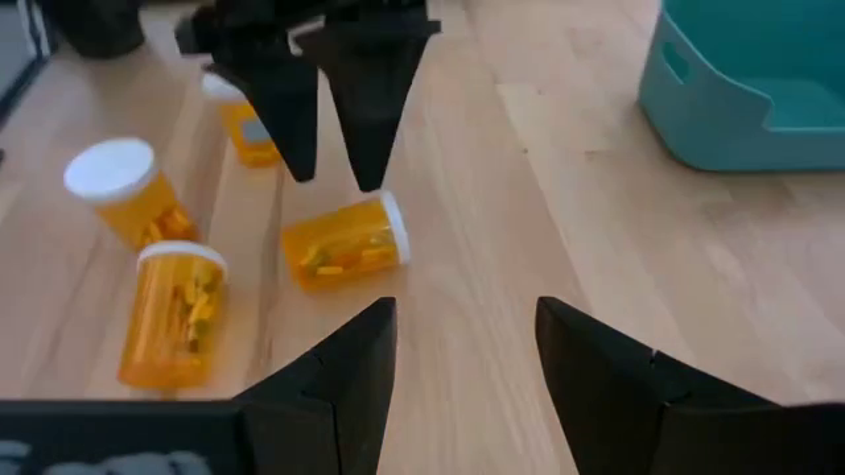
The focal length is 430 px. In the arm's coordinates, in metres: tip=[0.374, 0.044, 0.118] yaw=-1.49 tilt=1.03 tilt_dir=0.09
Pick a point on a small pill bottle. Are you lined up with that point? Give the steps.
Small pill bottle: pixel (345, 244)
Spot straight below the gripper: (447, 439)
Offset right in the picture ≈ -0.057 m
Offset up in the picture ≈ 0.097 m
Picture right, in the arm's axes = (cos(yaw), sin(yaw)) = (cos(-1.49), sin(-1.49)) = (0.081, -0.997)
Picture up, in the arm's axes = (-sin(yaw), cos(yaw)) = (0.997, 0.081)
Move = offset right × picture right + offset up × picture up = -0.057 × (0.081, -0.997) + 0.097 × (0.997, 0.081) = (0.092, 0.065) m
Goal = tip + move = (0.374, 0.044) + (0.092, 0.065) = (0.466, 0.109) m
Length of the move = √(0.092² + 0.065²) = 0.113 m
Lined up (within 0.02 m)? 0.113 ≥ 0.02, so no
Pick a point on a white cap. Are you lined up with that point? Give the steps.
White cap: pixel (110, 172)
Spot straight below the gripper: (447, 439)
Offset right in the picture ≈ -0.180 m
Offset up in the picture ≈ 0.115 m
Picture right, in the arm's axes = (cos(yaw), sin(yaw)) = (cos(-1.49), sin(-1.49)) = (0.081, -0.997)
Picture up, in the arm's axes = (-sin(yaw), cos(yaw)) = (0.997, 0.081)
Move = offset right × picture right + offset up × picture up = -0.180 × (0.081, -0.997) + 0.115 × (0.997, 0.081) = (0.100, 0.189) m
Goal = tip + move = (0.374, 0.044) + (0.100, 0.189) = (0.474, 0.233) m
Length of the move = √(0.100² + 0.189²) = 0.214 m
Lined up (within 0.02 m)? 0.214 ≥ 0.02, so no
